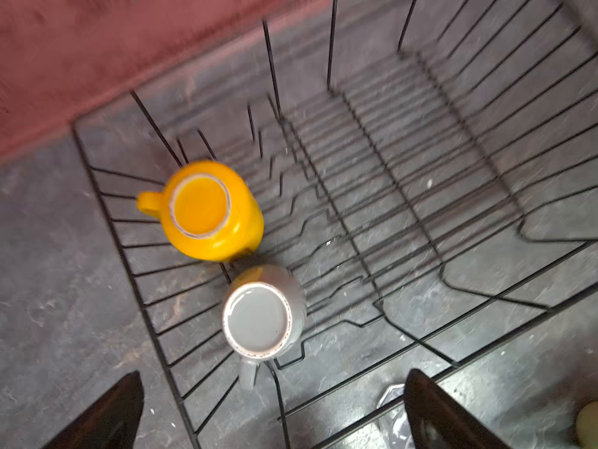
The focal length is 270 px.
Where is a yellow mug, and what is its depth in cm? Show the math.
Position in the image: (206, 210)
Edge pixels: (168, 239), (249, 190)
Apparent span = √((249 − 168)² + (239 − 190)²) = 95 px
True span ≈ 7.6 cm
Depth = focal length × true span ÷ apparent span = 270 × 7.6 ÷ 95 = 21.6 cm
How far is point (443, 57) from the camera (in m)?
0.360
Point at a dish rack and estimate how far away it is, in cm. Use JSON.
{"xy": [455, 158], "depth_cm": 33.9}
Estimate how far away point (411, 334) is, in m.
0.311
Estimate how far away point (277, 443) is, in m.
0.302
